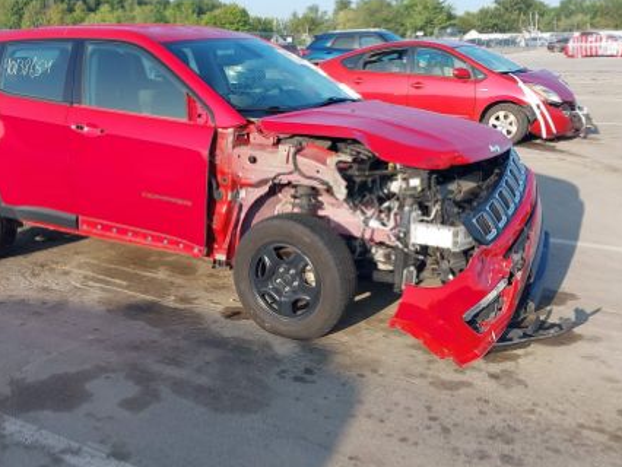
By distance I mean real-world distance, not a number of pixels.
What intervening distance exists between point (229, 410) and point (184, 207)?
155 centimetres

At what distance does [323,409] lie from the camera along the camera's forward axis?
3.86 meters

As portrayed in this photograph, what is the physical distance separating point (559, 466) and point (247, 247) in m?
2.09

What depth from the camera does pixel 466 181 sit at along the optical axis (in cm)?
468

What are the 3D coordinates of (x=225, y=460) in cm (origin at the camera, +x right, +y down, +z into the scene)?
(-38, 102, 340)

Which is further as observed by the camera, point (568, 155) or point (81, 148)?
point (568, 155)

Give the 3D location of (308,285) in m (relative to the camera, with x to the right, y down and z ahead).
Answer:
(-0.02, 0.31, 4.53)

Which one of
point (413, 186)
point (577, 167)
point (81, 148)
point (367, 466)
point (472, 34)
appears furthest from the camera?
point (472, 34)

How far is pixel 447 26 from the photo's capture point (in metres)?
75.6

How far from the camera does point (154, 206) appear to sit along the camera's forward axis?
4998mm

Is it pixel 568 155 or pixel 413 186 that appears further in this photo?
pixel 568 155

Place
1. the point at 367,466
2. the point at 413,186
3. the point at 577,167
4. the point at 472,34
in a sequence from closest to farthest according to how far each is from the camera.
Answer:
the point at 367,466
the point at 413,186
the point at 577,167
the point at 472,34

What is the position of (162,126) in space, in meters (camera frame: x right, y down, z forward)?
(-0.98, -0.71, 4.90)

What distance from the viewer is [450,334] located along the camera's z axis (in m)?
4.16

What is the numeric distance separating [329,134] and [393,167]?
44cm

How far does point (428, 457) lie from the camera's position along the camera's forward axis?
348 centimetres

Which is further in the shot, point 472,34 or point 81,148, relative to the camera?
point 472,34

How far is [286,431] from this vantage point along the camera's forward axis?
3.65 m

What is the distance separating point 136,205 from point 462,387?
2423 millimetres

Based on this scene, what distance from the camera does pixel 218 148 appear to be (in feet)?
15.6

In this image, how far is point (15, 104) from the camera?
18.1 feet

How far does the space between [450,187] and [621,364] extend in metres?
1.37

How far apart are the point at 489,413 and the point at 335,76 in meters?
9.15
